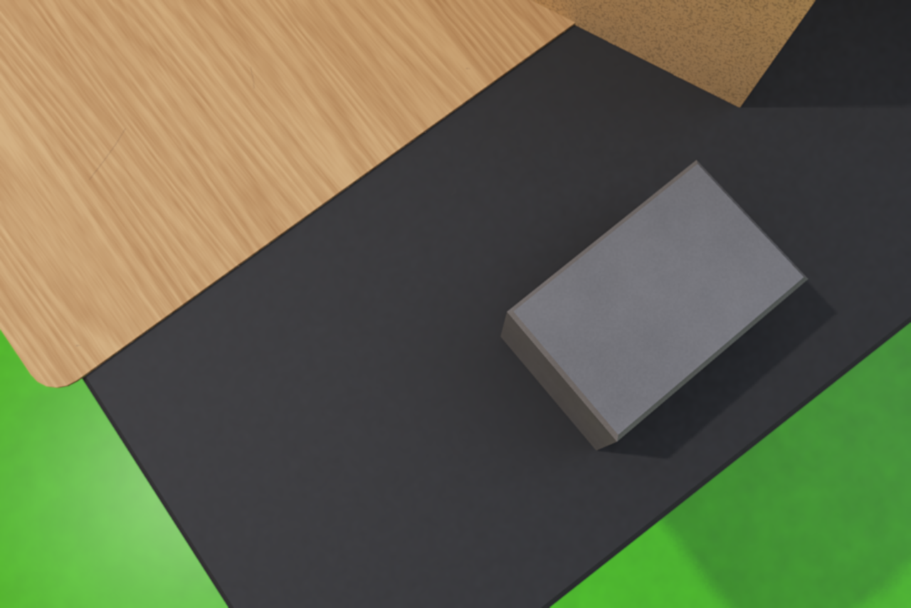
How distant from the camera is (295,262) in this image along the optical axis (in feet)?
1.009

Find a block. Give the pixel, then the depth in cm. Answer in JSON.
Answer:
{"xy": [649, 305], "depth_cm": 26.2}

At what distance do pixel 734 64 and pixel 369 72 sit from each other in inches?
5.17

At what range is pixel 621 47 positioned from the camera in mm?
327

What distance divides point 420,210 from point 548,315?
7.5 centimetres

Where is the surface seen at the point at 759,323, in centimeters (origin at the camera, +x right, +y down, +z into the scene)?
(10.6, 0.7, 30.3)

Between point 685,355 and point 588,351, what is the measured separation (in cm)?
2.9

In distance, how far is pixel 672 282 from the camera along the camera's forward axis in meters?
0.264

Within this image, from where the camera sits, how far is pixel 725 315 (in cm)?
26.1

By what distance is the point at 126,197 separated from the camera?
12.27 inches

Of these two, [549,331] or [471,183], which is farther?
[471,183]

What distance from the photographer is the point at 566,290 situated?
263mm

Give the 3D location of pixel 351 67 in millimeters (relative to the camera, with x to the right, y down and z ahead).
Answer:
(-39, -89, 324)

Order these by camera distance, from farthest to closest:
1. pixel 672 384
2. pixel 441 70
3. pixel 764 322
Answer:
pixel 441 70 → pixel 764 322 → pixel 672 384

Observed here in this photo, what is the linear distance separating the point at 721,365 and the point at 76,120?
0.249 meters

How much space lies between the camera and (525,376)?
29.8 cm

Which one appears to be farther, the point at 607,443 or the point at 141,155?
the point at 141,155

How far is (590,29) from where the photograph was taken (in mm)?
327
